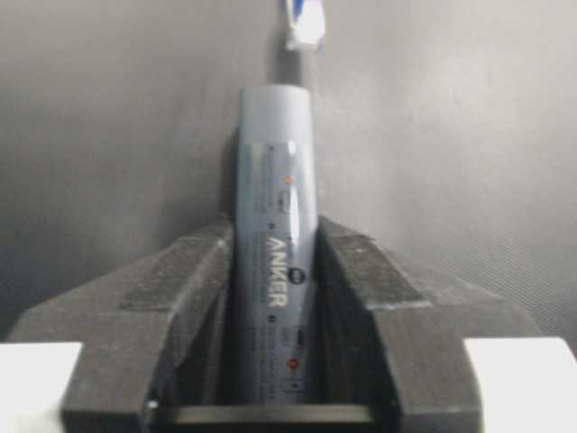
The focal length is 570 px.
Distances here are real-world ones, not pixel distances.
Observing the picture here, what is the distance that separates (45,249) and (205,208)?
4.2cm

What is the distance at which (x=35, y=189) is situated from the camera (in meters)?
0.147

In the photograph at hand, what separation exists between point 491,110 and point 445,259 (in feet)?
0.179

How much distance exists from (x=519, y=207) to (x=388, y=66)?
0.058 metres

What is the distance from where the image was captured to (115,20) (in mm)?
176

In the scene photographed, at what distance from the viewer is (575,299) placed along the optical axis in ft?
0.491

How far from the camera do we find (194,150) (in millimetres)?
158

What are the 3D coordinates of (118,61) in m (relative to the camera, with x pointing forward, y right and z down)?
(0.168, -0.047, -0.044)

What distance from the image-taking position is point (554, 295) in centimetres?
15.0

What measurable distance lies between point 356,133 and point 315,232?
0.036 metres

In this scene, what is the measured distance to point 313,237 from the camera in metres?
0.146

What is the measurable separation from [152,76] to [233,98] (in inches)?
0.96

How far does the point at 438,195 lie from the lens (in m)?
0.160

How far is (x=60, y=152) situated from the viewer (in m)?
0.153

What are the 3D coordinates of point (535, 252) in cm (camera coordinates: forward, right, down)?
(15.6, 7.0, 1.1)

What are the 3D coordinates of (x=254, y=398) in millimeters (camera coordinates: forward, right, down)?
(131, -5, 43)

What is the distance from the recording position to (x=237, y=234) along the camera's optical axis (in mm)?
148

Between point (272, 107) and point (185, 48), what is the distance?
0.129 ft
